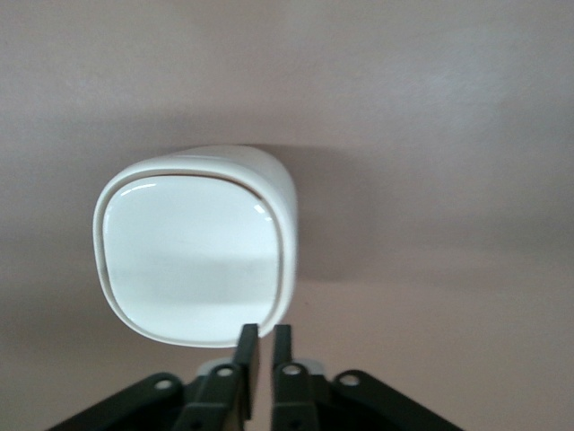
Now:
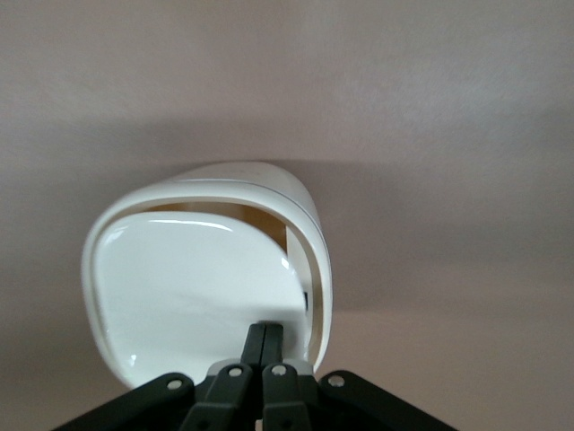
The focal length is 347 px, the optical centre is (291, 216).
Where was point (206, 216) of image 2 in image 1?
[193, 182]
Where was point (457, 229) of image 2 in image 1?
[424, 206]
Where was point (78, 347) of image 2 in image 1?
[88, 307]
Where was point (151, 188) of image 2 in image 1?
[149, 159]
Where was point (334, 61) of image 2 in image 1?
[314, 53]
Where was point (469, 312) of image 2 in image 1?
[436, 281]
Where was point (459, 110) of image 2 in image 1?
[425, 98]
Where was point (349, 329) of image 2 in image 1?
[328, 295]
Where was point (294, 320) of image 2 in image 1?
[263, 267]
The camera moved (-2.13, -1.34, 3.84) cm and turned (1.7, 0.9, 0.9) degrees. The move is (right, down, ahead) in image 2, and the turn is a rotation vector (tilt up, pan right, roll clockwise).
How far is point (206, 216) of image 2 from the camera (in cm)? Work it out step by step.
Same point in image 1: (193, 182)
Lens distortion: small
With the camera's turn undone = (193, 182) rotated by (-1.7, -0.9, -0.9) degrees = (187, 194)
Disparity in y = 194 - 216 = -22 px
Pixels from centre = 194 - 216 = -22 px
Depth = (focal length * move down - pixels from centre * move ahead) / disparity = (347 * (-1.34) - (-22) * 3.84) / (-22) = (-464.98 - (-84.48)) / (-22) = -380.5 / (-22) = 17.3 cm
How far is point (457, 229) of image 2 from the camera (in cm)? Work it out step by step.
Same point in image 1: (424, 206)
Lens distortion: small
With the camera's turn undone = (424, 206) rotated by (-1.7, -0.9, -0.9) degrees = (418, 214)
Disparity in x = 418 - 457 = -39 px
Pixels from centre = 418 - 291 = 127 px
Depth = (focal length * move right - pixels from centre * move ahead) / disparity = (347 * (-2.13) - 127 * 3.84) / (-39) = (-739.11 - 487.68) / (-39) = -1226.79 / (-39) = 31.5 cm
